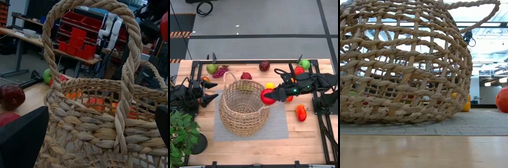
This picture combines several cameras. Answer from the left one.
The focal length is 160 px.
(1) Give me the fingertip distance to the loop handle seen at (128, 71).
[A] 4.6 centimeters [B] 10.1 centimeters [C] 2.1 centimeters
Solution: A
